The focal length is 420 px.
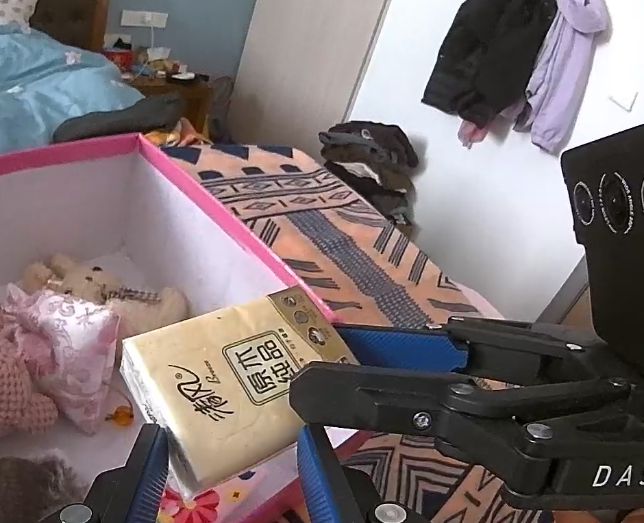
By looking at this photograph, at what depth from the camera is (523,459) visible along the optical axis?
0.259 ft

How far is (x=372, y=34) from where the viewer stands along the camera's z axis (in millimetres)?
1653

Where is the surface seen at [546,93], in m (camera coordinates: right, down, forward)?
(0.730, -0.549, 1.132)

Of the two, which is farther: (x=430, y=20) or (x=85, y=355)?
(x=430, y=20)

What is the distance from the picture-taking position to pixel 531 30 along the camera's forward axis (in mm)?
1074

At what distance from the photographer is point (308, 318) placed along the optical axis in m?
0.151

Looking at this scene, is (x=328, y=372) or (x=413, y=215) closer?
(x=328, y=372)

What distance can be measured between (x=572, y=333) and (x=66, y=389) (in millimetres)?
241

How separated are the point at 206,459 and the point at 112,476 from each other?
31mm

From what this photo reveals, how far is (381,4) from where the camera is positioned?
157.8 centimetres

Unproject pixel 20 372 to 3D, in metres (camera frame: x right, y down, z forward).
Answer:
(-0.139, 0.048, 0.154)

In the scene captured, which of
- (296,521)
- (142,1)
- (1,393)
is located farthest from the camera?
(142,1)

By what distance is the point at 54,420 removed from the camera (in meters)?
0.168

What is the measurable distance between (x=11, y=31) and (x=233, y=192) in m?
1.429

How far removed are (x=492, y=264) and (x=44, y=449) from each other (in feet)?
5.093

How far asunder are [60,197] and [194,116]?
193.8 centimetres

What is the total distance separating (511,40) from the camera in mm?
1104

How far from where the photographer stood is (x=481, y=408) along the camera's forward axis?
9.4cm

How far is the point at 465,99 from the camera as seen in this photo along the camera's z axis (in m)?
1.330

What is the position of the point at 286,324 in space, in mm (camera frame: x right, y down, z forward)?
(-12, 22, 145)

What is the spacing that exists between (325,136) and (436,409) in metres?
1.588

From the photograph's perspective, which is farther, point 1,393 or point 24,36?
point 24,36

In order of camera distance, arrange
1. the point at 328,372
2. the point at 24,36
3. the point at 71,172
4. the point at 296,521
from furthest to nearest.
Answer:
the point at 24,36
the point at 71,172
the point at 296,521
the point at 328,372
